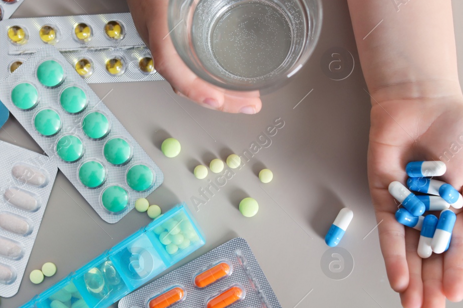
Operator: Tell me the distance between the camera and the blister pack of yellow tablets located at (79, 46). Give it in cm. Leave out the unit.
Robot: 34.0
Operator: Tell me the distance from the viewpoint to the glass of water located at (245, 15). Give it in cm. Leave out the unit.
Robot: 31.5
